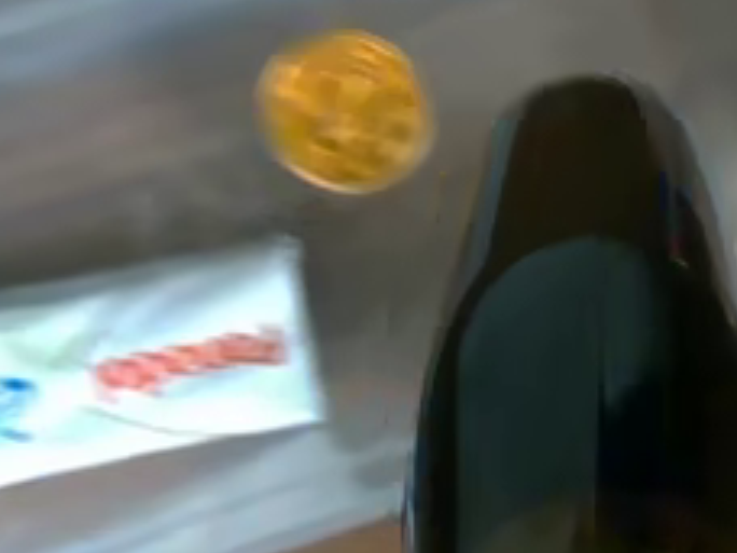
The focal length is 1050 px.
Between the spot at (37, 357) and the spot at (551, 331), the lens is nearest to the spot at (551, 331).
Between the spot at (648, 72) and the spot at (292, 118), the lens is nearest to the spot at (292, 118).
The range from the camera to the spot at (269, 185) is 327 mm.
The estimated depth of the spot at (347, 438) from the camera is 337 mm.
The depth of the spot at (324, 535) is 342 mm.
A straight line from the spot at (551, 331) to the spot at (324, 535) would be 270 mm long.
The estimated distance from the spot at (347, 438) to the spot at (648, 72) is 148 mm.
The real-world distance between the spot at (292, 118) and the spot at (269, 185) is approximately 60 mm.
